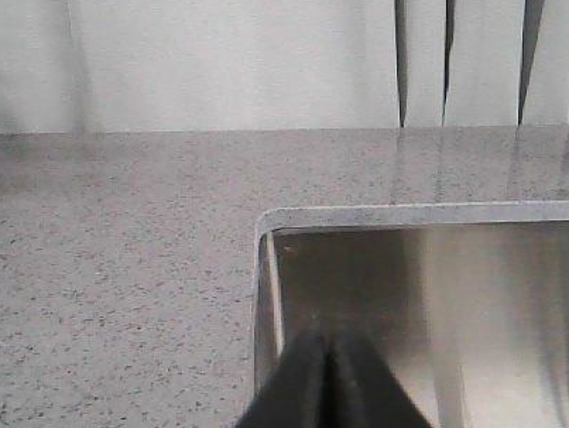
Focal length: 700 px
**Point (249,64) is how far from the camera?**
Roughly 62.4 cm from the viewpoint.

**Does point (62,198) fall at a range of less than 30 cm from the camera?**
no

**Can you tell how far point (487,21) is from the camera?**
That's 60.5 cm.

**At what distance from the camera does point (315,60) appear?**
61.8 cm, roughly.

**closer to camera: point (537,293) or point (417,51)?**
Should be point (537,293).

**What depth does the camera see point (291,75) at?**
It's roughly 62.4 cm from the lens.

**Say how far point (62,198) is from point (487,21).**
Approximately 38.5 cm.

